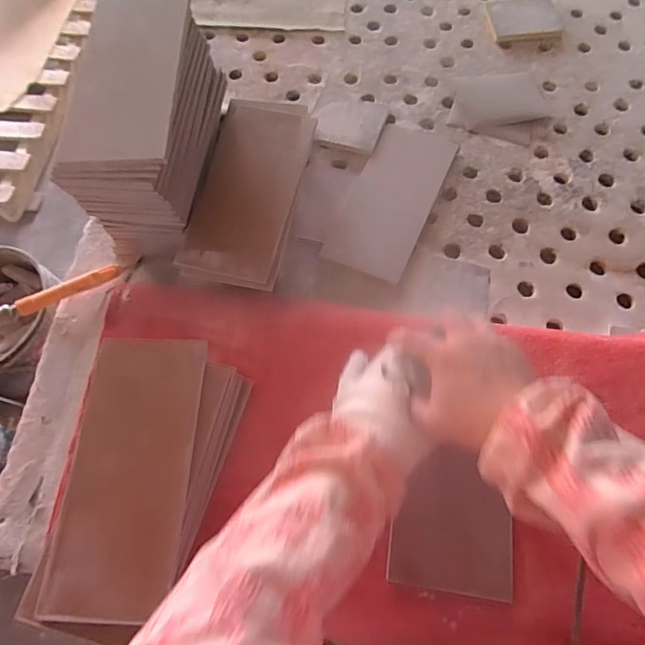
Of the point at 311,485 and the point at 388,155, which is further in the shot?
the point at 388,155

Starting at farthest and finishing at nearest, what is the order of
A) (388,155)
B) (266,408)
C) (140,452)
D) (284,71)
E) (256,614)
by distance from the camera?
(284,71) → (388,155) → (266,408) → (140,452) → (256,614)

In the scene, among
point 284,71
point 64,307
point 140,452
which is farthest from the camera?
point 284,71

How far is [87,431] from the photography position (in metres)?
0.47

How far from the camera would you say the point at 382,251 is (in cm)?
65.9

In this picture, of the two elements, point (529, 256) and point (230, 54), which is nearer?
point (529, 256)

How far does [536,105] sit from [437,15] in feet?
0.92

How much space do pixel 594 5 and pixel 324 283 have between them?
775mm

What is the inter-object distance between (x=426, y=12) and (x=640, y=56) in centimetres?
38.7

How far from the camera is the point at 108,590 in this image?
428mm

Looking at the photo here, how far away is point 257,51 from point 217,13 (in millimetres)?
140

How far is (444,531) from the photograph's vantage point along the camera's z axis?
1.517 ft

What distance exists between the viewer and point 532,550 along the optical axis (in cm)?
44.6

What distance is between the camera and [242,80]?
801mm

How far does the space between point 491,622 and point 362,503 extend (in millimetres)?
218

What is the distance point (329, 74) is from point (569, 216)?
18.68 inches

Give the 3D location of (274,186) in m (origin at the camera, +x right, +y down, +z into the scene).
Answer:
(-0.065, -0.184, 0.603)

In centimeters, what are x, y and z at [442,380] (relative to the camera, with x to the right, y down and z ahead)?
(10.2, 5.0, 37.9)

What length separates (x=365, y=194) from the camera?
0.70 meters

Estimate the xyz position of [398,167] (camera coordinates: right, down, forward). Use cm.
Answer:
(12.2, -24.6, 71.2)

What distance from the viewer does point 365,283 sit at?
25.07 inches

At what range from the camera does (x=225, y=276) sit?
22.57 inches

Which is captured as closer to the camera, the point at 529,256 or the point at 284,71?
the point at 529,256
